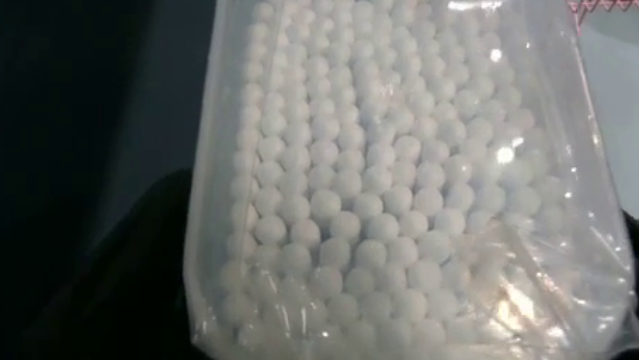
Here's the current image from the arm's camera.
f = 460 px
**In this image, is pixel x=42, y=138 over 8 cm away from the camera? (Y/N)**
Y.

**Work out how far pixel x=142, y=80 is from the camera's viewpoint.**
Close to 19.3 cm.

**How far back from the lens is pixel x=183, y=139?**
Somewhere near 18.2 cm.

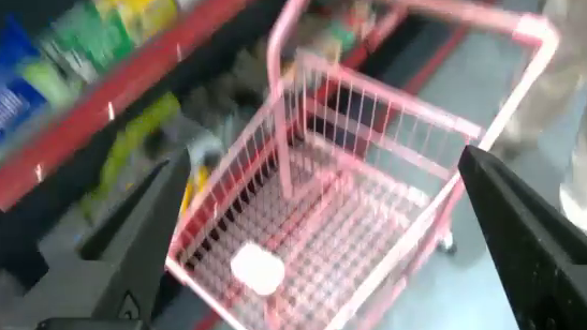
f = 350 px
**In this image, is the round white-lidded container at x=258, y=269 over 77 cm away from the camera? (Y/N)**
N.

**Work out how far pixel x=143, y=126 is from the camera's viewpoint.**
Close to 91.1 cm.

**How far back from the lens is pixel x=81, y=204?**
Somewhere near 90.4 cm.

